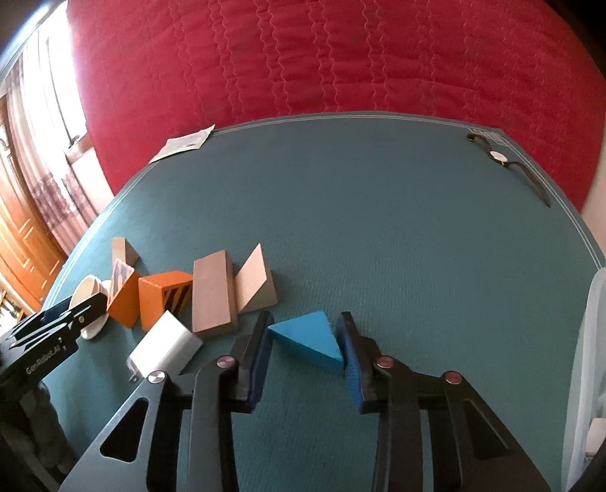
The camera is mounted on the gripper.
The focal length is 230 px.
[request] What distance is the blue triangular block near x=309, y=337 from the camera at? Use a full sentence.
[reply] The blue triangular block near x=309, y=337 appears at a camera distance of 96 mm.
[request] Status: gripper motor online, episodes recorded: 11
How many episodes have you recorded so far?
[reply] 11 episodes
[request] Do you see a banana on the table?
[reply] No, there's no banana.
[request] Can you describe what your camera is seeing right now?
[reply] My gripper is around a blue triangular block on a dark teal surface, with wooden and orange blocks to the left and a red quilted fabric behind.
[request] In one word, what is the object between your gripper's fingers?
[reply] Block
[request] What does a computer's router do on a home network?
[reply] Directs traffic between devices and the internet
